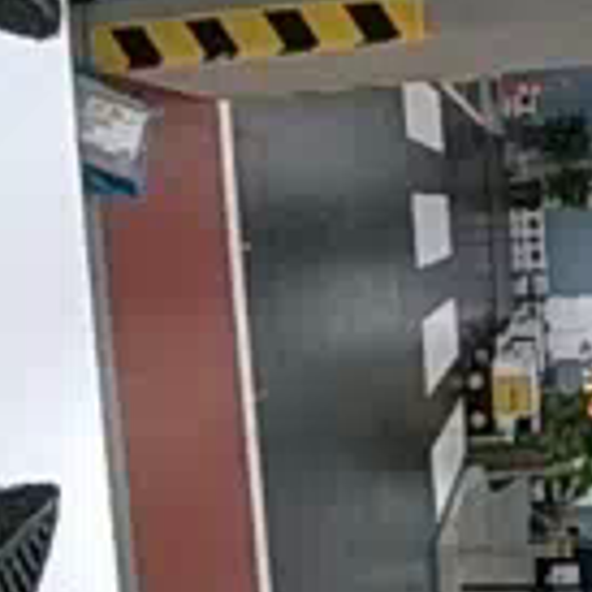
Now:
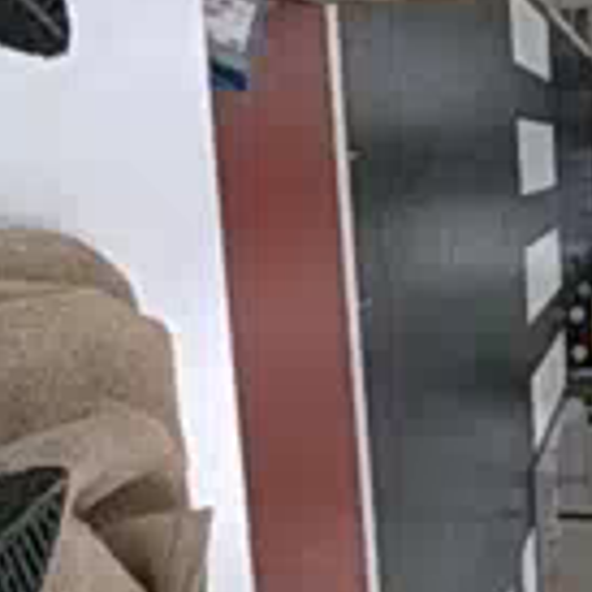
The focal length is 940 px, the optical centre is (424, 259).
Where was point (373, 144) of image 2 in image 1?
[266, 234]
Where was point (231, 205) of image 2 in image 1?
[121, 310]
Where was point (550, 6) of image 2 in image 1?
[442, 81]
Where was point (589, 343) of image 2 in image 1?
[488, 409]
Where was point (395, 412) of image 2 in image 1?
[293, 501]
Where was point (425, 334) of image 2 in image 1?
[323, 418]
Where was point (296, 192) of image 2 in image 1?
[188, 289]
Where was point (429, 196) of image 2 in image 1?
[325, 279]
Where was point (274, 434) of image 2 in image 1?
[167, 539]
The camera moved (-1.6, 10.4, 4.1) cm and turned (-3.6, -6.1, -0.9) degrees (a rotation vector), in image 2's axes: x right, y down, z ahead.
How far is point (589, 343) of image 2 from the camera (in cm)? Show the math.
Same point in image 1: (488, 409)
Lens distortion: small
With the camera's turn undone = (488, 409) rotated by (3.6, 6.1, 0.9) degrees = (587, 352)
Parallax in y = 352 - 343 = 9 px, too small to triangulate
Depth by eye ≈ 913.2 cm
